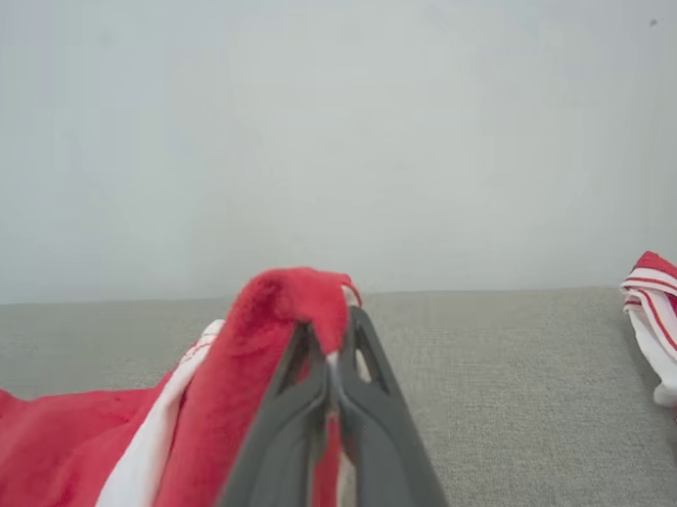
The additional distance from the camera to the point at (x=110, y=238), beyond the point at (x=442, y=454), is 41.7 cm.
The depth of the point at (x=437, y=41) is 50.9 cm.
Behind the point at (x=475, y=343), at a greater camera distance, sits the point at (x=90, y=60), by 23.8 cm.
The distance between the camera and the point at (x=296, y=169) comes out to 58.1 cm.
